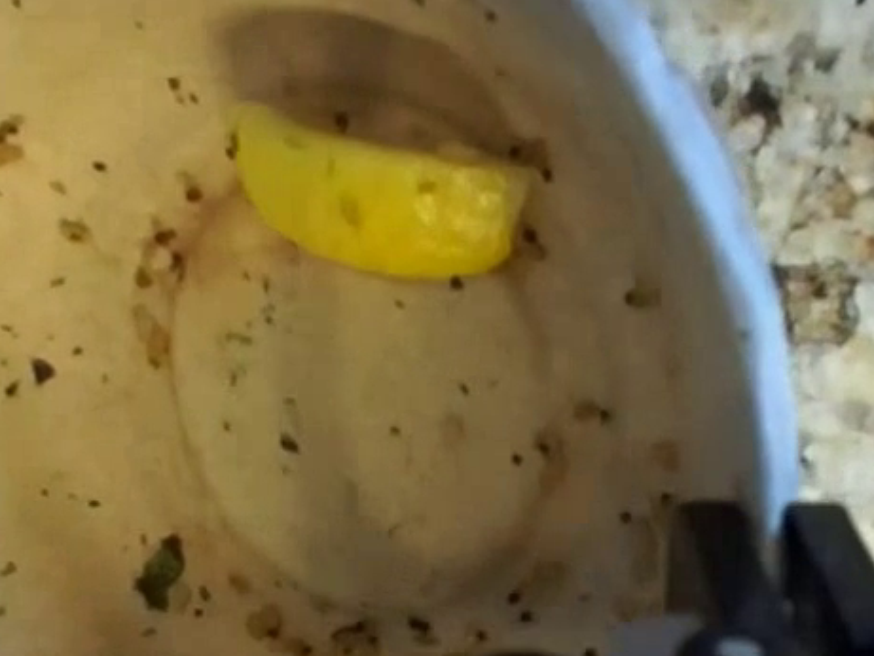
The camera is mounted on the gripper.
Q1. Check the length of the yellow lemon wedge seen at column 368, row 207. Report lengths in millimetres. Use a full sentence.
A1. From one end to the other, the yellow lemon wedge seen at column 368, row 207 is roughly 50 mm.

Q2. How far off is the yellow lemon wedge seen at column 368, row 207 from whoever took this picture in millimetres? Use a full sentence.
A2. The yellow lemon wedge seen at column 368, row 207 appears at a camera distance of 235 mm.

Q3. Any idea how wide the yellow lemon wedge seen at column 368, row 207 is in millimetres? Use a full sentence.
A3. Measured across, the yellow lemon wedge seen at column 368, row 207 comes to 23 mm.

